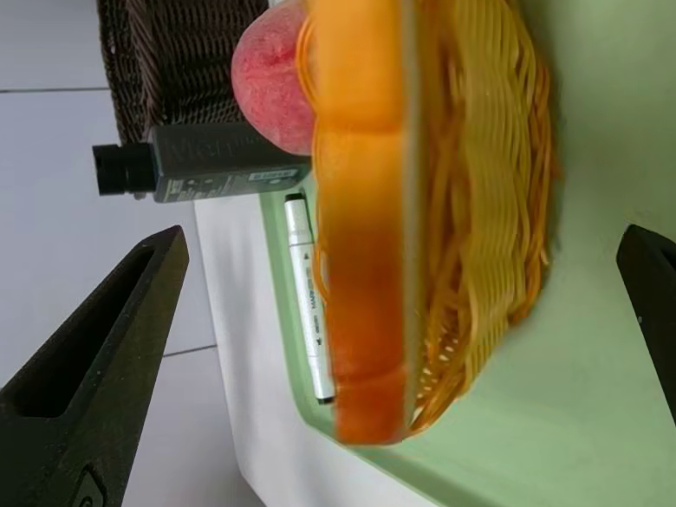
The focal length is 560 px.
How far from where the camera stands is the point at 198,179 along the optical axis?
35.5cm

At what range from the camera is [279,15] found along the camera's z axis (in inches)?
9.50

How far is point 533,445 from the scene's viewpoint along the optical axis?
0.698 feet

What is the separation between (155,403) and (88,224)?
0.929 feet

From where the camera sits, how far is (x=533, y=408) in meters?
0.210

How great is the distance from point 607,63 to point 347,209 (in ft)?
0.353

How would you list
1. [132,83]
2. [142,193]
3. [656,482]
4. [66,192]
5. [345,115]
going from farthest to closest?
[66,192], [132,83], [142,193], [656,482], [345,115]

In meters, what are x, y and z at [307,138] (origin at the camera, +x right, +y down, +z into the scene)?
(-0.014, -0.052, 0.258)

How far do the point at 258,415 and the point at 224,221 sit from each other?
23.3 centimetres

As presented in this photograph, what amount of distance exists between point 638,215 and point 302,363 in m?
0.337

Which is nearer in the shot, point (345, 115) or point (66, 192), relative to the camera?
point (345, 115)

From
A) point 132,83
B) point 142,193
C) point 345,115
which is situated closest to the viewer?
point 345,115

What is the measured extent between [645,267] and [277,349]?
454 mm

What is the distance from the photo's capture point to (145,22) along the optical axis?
36.2cm

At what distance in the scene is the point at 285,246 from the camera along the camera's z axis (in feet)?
1.501

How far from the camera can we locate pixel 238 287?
0.657m

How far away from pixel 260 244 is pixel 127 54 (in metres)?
0.279

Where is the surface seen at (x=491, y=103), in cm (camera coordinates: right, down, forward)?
(4.0, -3.9, 14.7)

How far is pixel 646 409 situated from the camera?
0.164 metres

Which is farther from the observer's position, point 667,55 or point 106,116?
point 106,116

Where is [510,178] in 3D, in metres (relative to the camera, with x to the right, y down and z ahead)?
(0.049, -0.021, 0.160)

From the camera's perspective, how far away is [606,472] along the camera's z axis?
18.1cm

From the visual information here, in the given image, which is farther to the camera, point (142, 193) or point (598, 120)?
point (142, 193)
